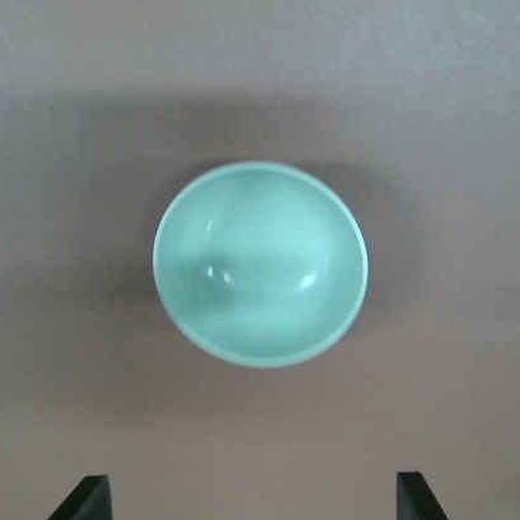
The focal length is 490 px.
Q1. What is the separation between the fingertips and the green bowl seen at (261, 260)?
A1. 0.206 m

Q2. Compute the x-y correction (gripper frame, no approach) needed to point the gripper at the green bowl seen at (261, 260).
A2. 0.006 m to the left, then 0.068 m up

